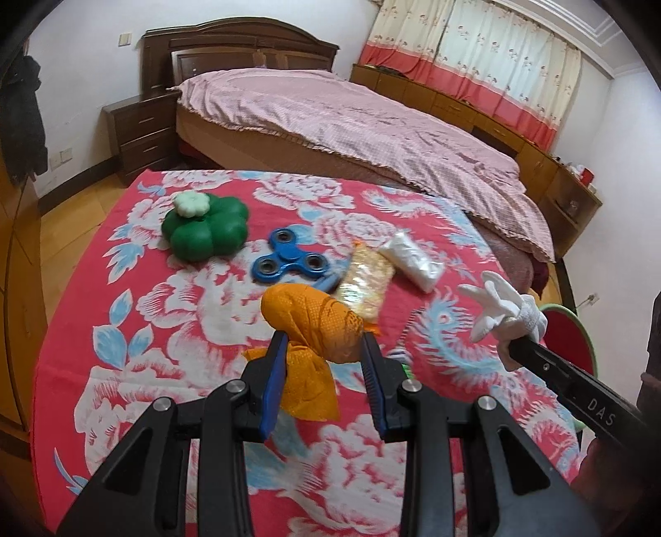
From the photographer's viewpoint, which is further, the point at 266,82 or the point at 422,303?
the point at 266,82

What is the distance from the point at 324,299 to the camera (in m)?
0.12

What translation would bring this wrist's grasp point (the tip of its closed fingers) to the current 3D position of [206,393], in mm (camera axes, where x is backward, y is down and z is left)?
(-17, 48, 83)

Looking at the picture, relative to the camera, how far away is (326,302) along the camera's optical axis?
120mm

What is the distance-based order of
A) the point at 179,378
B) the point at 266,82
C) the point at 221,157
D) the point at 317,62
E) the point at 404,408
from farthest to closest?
the point at 317,62 → the point at 266,82 → the point at 221,157 → the point at 179,378 → the point at 404,408

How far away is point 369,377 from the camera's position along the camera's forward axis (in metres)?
0.09

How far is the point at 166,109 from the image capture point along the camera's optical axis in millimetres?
1009

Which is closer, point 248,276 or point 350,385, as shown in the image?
point 350,385

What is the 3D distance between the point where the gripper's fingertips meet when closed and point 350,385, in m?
0.07

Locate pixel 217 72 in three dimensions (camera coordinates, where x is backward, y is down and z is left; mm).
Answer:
(-1176, -1332, 727)

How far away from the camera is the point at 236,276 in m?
0.22

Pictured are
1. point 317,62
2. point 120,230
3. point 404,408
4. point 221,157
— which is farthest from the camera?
point 317,62

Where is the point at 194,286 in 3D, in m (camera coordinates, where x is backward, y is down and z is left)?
(-0.202, 0.011, 0.117)

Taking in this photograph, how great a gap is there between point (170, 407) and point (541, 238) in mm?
890

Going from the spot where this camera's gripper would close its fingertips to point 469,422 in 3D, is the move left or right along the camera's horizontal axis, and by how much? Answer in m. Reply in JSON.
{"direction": "right", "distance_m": 0.045}

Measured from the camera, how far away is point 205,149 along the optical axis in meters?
1.10

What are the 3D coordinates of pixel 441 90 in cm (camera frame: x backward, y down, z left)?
(-227.7, -223.0, -138.6)

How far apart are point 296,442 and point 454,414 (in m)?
0.12

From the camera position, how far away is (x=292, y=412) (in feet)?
0.34

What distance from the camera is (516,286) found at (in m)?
0.62

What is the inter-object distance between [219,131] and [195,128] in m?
0.24

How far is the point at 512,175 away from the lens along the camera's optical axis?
1.07 meters

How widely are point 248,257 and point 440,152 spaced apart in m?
0.99

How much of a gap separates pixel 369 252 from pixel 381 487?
8.26 inches

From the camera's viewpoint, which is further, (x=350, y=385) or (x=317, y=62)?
(x=317, y=62)

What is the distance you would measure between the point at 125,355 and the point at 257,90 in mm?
1446

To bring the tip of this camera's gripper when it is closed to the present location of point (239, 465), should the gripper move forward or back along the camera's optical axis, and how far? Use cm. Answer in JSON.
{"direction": "back", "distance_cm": 8.2}
